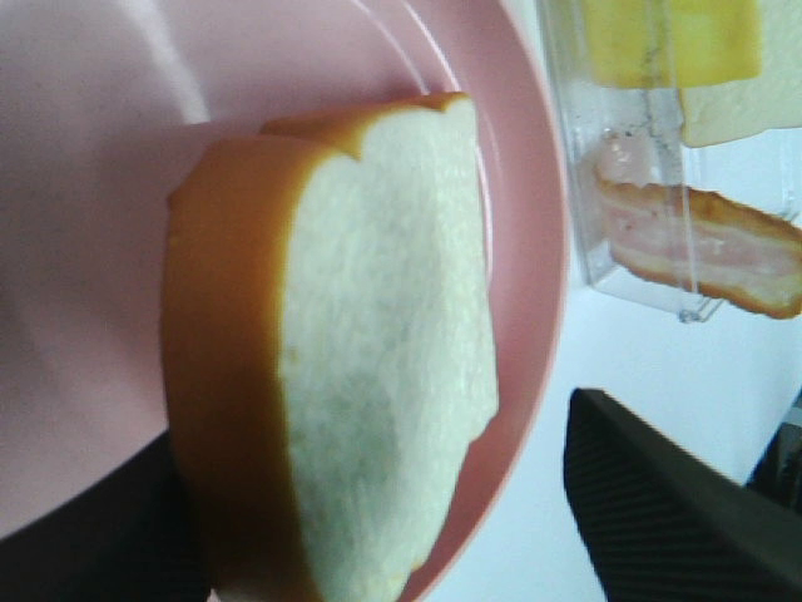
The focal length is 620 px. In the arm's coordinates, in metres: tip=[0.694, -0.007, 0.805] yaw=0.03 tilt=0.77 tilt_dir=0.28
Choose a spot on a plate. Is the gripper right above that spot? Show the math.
Plate: pixel (120, 88)
Spot straight below the gripper: (228, 355)
Offset right in the picture: about -0.023 m
Offset up in the picture: about 0.067 m
Picture right, in the arm's axes = (cos(yaw), sin(yaw)) = (cos(0.03), sin(0.03)) = (1.000, 0.030)
Picture up, in the arm's axes = (-sin(yaw), cos(yaw)) = (-0.030, 1.000)
Move = offset right * picture right + offset up * picture up = -0.023 * (1.000, 0.030) + 0.067 * (-0.030, 1.000) = (-0.025, 0.066) m
Target = tip + move = (0.694, -0.007) + (-0.025, 0.066) = (0.669, 0.059) m
Distance to move = sqrt((-0.025)^2 + 0.066^2) = 0.071 m
Lined up (within 0.02 m)? 0.071 >= 0.02, so no
